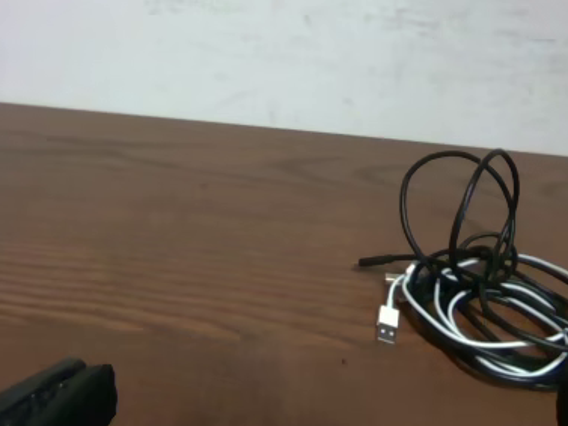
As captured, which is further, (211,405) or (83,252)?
(83,252)

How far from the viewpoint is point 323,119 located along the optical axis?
1.933 ft

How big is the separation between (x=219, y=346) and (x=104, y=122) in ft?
1.243

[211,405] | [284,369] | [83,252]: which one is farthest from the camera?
[83,252]

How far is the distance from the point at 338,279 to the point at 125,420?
6.80 inches

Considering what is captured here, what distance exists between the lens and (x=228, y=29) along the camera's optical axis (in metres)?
0.545

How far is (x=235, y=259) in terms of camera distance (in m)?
0.391

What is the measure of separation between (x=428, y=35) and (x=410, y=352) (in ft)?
1.195

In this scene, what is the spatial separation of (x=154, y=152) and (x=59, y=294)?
22.3 cm

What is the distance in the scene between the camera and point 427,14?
0.512 meters

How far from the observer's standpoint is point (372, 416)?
0.273m

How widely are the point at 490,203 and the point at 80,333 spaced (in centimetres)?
37.9

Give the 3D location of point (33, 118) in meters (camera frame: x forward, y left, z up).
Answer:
(0.599, 0.286, 0.110)

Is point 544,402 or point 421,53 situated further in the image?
point 421,53

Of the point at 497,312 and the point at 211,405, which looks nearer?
the point at 211,405

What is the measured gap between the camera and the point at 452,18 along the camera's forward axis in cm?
51.1

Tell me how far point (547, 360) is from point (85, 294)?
1.021 feet

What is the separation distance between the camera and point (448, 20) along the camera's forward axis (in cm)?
51.2

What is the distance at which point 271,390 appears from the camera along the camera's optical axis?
0.287m

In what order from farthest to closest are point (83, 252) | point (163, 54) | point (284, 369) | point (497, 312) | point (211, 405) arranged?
1. point (163, 54)
2. point (83, 252)
3. point (497, 312)
4. point (284, 369)
5. point (211, 405)

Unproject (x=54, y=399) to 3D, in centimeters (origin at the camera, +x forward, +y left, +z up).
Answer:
(8.3, 3.7, -3.0)

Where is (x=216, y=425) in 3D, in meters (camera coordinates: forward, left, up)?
(0.269, 0.036, -0.115)

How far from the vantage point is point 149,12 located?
546 mm
